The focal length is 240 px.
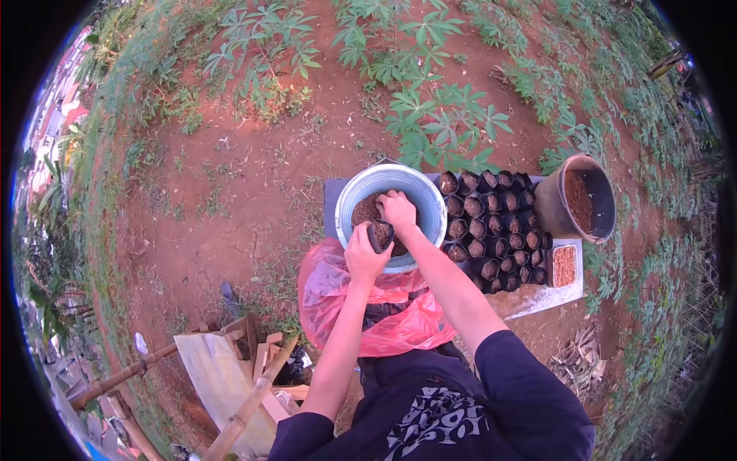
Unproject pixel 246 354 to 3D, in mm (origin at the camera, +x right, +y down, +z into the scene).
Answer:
(-900, 835, 1342)

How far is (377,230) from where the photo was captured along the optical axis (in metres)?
0.50

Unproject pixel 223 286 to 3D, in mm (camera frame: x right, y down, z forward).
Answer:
(-1094, 360, 1436)

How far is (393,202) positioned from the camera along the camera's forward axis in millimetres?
564

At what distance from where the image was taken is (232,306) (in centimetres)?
140.8

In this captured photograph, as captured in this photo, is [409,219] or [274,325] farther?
[274,325]

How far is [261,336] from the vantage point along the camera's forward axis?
139.8cm

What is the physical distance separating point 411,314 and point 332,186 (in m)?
0.44

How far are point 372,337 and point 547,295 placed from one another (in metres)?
0.67

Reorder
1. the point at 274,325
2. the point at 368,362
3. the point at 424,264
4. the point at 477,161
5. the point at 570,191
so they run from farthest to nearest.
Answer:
the point at 274,325
the point at 477,161
the point at 570,191
the point at 368,362
the point at 424,264

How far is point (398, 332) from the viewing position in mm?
578

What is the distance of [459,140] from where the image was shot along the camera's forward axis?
117.2 cm

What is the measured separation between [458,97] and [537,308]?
44.35 inches

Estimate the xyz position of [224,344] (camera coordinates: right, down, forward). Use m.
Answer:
(-0.815, 0.588, 1.003)

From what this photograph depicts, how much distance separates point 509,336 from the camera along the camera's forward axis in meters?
0.25

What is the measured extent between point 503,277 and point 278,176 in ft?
4.92

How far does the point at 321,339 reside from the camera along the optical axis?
1.742ft

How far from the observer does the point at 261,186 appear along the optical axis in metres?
1.53

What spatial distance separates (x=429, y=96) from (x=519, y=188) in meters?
1.21

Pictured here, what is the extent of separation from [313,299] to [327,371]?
0.22 metres

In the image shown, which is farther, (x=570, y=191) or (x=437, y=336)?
(x=570, y=191)

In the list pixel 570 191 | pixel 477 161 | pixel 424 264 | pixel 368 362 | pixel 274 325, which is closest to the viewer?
pixel 424 264
